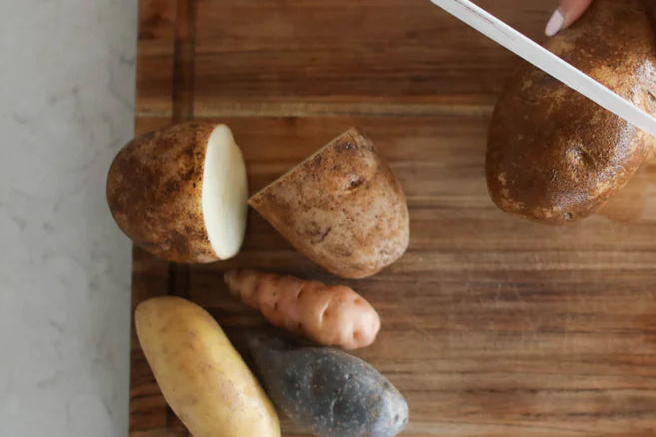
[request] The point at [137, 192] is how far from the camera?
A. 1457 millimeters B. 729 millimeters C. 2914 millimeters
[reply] B
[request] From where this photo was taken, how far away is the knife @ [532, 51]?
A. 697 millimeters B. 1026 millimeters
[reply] A
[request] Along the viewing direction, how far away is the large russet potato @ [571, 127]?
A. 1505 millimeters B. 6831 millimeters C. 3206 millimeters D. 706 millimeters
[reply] D
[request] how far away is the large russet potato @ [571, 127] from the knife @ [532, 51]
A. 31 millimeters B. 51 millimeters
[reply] B
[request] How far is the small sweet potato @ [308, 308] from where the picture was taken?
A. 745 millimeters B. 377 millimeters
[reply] A
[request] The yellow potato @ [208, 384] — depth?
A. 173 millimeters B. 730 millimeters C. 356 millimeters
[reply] B
